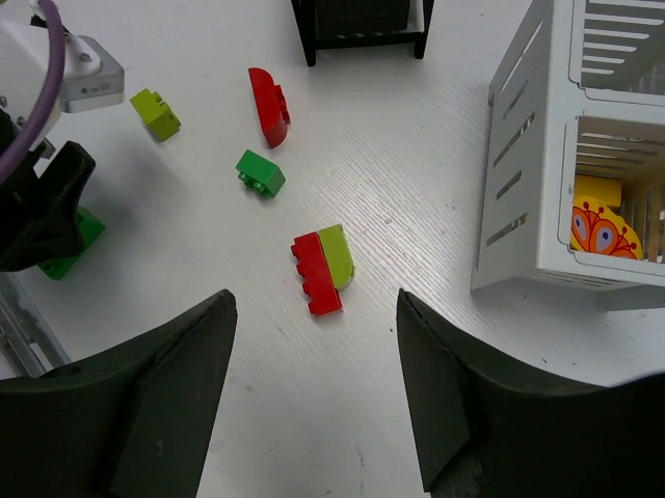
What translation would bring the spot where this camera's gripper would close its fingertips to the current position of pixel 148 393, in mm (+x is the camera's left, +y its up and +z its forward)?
(30, -11, -70)

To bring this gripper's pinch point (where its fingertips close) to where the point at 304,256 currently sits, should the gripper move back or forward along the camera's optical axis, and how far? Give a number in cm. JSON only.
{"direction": "forward", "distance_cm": 16.7}

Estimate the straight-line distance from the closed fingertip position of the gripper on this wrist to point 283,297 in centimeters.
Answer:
19.8

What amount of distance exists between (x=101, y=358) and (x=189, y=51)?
394mm

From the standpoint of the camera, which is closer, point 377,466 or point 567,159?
point 567,159

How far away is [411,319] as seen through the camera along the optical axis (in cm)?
12.4

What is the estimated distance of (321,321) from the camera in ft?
1.106

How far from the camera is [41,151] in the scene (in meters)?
0.247

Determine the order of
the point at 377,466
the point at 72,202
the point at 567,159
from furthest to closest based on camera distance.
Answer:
the point at 377,466, the point at 72,202, the point at 567,159

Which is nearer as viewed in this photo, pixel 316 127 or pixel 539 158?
pixel 539 158

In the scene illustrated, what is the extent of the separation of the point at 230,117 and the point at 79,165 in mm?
154

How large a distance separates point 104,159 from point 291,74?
0.195 meters

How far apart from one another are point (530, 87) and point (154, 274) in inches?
12.75

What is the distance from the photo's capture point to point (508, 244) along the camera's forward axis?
25.3cm

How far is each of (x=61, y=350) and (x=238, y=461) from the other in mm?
184

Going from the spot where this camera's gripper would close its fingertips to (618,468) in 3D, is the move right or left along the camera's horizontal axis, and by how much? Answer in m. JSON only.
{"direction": "right", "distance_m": 0.035}

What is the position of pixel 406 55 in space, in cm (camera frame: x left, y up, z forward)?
(-6.9, 18.5, 37.5)

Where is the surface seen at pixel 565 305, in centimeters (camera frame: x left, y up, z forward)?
(-18.6, -4.0, 32.2)

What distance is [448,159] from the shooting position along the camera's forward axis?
1.159 ft

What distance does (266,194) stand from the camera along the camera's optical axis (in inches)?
14.08

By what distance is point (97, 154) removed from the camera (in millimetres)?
385

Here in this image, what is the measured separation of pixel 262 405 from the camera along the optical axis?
0.329m

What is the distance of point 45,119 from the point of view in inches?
9.10

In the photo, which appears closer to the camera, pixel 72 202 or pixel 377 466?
pixel 72 202

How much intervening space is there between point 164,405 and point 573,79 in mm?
248

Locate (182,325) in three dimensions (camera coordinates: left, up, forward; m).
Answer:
(0.040, -0.019, 0.107)

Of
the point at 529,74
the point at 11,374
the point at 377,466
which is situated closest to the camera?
the point at 529,74
